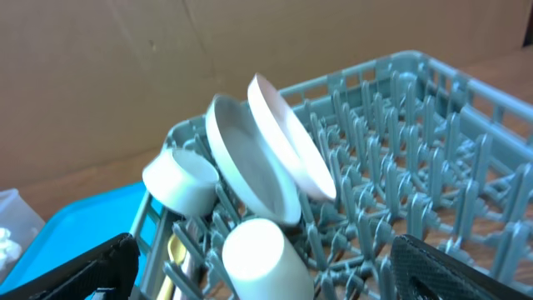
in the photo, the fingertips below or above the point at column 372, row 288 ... above
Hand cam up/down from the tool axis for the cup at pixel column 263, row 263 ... down
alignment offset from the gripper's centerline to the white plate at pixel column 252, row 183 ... 13 mm to the left and 78 mm down
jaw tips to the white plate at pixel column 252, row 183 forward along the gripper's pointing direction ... 167 mm
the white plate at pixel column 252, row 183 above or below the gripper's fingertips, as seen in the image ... above
